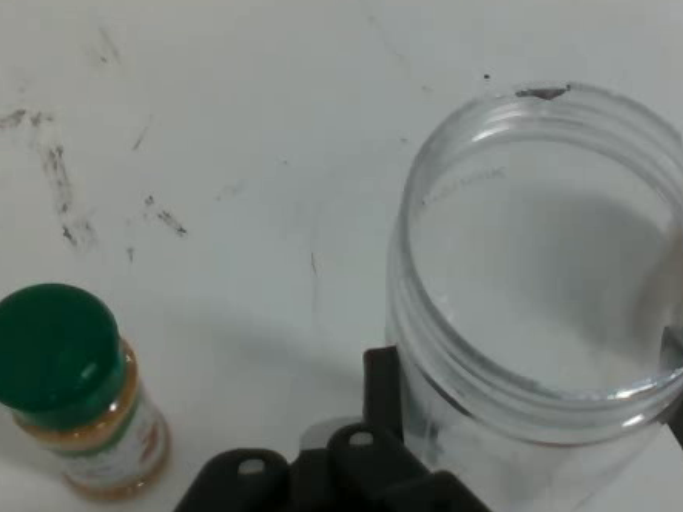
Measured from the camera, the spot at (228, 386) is thirty-five centimetres away.
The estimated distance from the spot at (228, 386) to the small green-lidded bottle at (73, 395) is eleven centimetres.
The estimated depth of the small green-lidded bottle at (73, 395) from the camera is twenty-five centimetres.
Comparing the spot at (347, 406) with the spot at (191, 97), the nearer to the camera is the spot at (347, 406).
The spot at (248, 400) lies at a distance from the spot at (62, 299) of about eleven centimetres.
